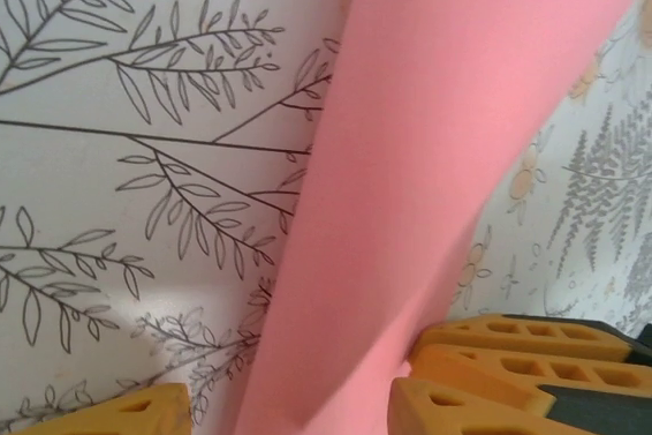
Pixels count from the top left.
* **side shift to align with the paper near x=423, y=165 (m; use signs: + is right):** 0.033
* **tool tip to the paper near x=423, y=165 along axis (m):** 0.038
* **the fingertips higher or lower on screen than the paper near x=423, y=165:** lower
